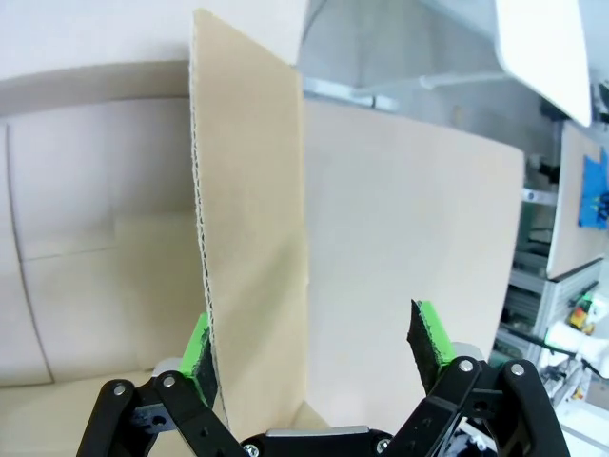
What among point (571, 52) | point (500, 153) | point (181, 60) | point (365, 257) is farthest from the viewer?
point (571, 52)

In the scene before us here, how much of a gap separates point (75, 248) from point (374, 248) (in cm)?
31.7

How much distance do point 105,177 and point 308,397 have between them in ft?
1.104

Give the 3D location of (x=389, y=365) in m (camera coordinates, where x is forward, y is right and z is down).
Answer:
(0.463, 0.121, 0.180)

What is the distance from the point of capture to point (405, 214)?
419 millimetres

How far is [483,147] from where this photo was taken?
47.5 centimetres

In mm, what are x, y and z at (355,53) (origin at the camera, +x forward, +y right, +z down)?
(1254, 204, -743)

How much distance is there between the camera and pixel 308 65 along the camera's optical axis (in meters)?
1.167

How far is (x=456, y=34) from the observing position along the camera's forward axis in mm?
1527

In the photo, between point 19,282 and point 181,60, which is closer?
point 181,60

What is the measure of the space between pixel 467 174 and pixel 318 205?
10.10 inches

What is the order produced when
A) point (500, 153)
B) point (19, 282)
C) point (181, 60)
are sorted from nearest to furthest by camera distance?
point (181, 60) → point (19, 282) → point (500, 153)

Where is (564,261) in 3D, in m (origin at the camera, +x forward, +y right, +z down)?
(1.144, 1.068, 0.094)

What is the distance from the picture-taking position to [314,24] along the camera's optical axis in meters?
1.146

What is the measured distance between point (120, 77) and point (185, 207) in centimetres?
13.5

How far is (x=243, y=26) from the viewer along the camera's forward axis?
16.7 cm

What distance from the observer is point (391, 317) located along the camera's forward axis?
443 millimetres

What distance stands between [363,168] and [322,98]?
3.179 ft

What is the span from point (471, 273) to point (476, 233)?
0.215 ft

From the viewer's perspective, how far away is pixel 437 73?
1487 mm

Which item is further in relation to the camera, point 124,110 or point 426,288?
point 426,288

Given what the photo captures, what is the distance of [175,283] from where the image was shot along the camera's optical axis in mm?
300

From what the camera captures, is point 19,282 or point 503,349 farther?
point 503,349
